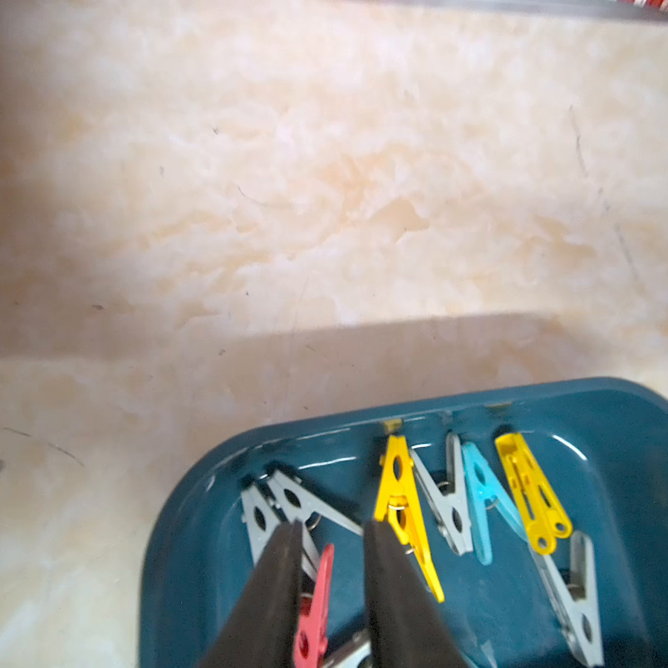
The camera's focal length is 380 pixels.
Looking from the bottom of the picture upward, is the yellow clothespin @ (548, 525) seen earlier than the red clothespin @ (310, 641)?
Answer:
No.
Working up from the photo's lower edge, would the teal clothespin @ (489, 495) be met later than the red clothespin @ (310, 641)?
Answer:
Yes.
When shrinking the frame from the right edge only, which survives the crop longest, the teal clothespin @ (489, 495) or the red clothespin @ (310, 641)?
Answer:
The red clothespin.
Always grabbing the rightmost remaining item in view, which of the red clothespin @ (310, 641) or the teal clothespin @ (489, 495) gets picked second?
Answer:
The red clothespin.
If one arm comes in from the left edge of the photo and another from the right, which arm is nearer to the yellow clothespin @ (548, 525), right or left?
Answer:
Right.
